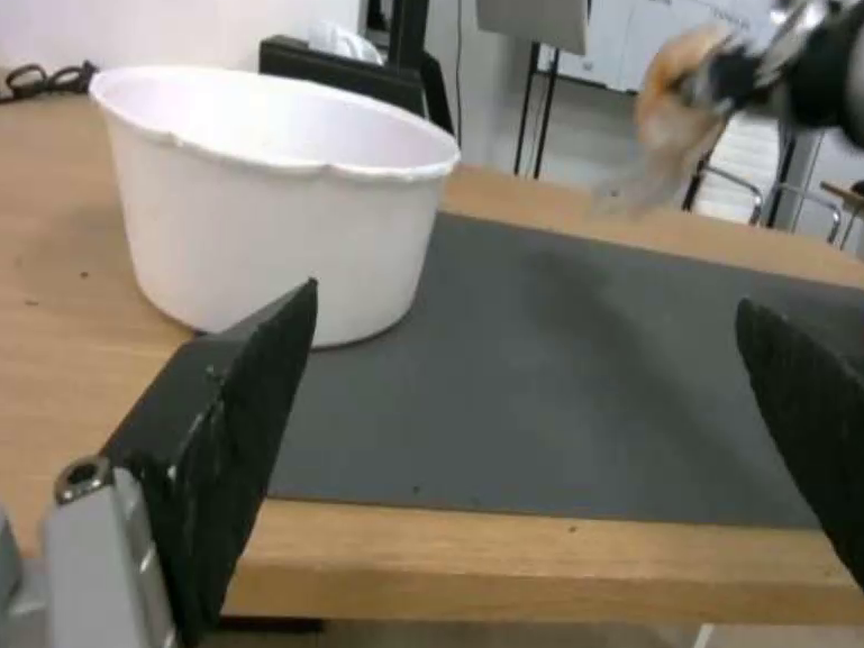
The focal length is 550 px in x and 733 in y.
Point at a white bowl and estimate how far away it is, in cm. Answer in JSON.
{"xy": [269, 212], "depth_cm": 28.0}
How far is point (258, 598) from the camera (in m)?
0.23
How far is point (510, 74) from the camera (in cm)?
293.0
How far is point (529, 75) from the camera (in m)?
2.68
